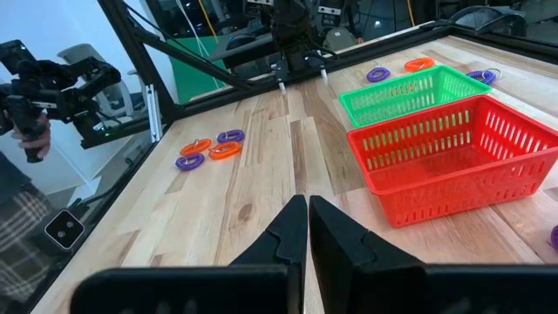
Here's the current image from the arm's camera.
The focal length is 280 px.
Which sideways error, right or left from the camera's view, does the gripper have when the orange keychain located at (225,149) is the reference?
right
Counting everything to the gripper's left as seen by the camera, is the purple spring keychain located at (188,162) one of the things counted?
yes
